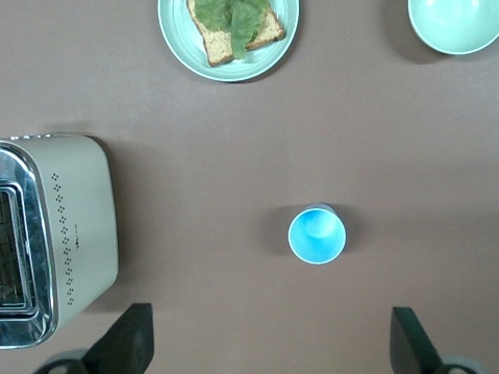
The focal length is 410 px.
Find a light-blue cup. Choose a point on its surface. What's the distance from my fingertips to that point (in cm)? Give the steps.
Where the fingertips would meet: pixel (272, 329), depth ≈ 16.4 cm
Light-blue cup: pixel (317, 233), depth ≈ 61.5 cm
Ahead = object depth - fingertip depth = 61.5 - 16.4 = 45.1 cm
Right of the fingertips ≈ 3.9 cm
Down from the fingertips ≈ 2.5 cm
Distance = sqrt(ahead^2 + right^2 + down^2) = sqrt(45.1^2 + 3.9^2 + 2.5^2) = 45.3 cm
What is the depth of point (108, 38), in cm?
59.5
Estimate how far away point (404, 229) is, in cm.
62.0
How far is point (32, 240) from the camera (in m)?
0.459
